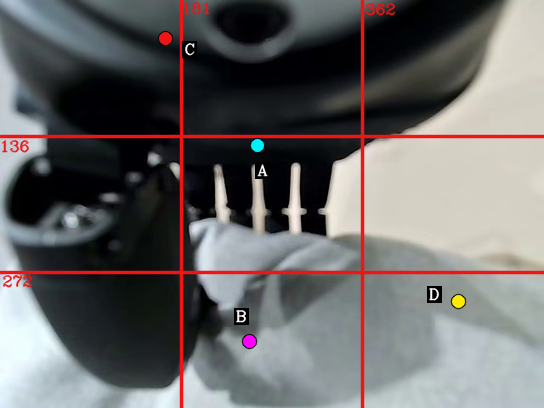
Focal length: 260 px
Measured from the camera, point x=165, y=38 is 0.043 m away.
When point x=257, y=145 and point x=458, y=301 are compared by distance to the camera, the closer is point x=257, y=145.
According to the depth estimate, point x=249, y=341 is 0.101 m from the camera.
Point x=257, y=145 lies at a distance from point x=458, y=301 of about 0.119 m.
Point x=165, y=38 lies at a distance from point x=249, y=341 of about 0.099 m.
